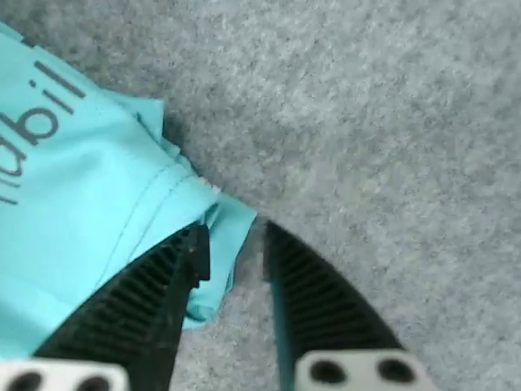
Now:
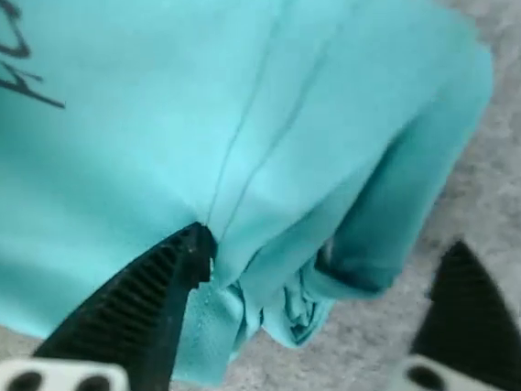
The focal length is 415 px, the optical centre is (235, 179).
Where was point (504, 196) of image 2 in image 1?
[342, 214]
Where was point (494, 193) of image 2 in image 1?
[336, 213]
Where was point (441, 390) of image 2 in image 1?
on the gripper
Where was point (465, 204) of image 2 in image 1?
[321, 220]
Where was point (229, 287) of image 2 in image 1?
hidden
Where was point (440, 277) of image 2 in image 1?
on the gripper
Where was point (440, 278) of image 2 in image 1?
on the gripper
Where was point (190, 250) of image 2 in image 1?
on the gripper
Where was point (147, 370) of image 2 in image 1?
on the gripper
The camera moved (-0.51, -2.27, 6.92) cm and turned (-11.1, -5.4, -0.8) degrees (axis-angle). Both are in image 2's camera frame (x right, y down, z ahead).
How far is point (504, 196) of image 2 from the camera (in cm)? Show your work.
Same point in image 1: (342, 214)
Lens distortion: small
Without the rotation = (342, 214) rotated by (11.1, 5.4, 0.8) degrees = (385, 135)
Parallax in x = 385 - 504 = -119 px
Pixels from centre = 385 - 235 = 150 px
Depth = (focal length · move right - pixels from centre · move ahead) / parallax = (415 · (-0.51) - 150 · 6.92) / (-119) = (-211.65 - 1038) / (-119) = -1249.65 / (-119) = 10.5 cm
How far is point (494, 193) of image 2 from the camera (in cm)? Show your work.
Same point in image 1: (336, 213)
Lens distortion: small
Without the rotation = (336, 213) rotated by (11.1, 5.4, 0.8) degrees = (379, 134)
Parallax in x = 379 - 494 = -115 px
Pixels from centre = 379 - 235 = 144 px
Depth = (focal length · move right - pixels from centre · move ahead) / parallax = (415 · (-0.51) - 144 · 6.92) / (-115) = (-211.65 - 996.48) / (-115) = -1208.13 / (-115) = 10.5 cm
